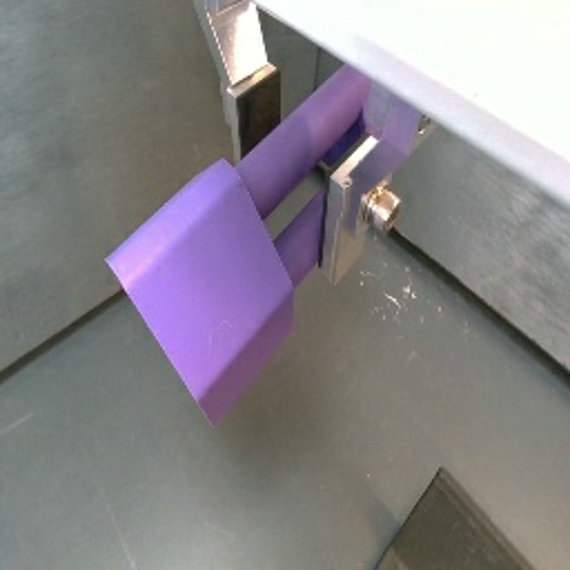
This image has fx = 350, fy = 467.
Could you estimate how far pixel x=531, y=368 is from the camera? Roughly 23.7 centimetres from the viewpoint.
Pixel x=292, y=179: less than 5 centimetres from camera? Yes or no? No
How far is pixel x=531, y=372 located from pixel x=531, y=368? That's roughly 0.3 centimetres.
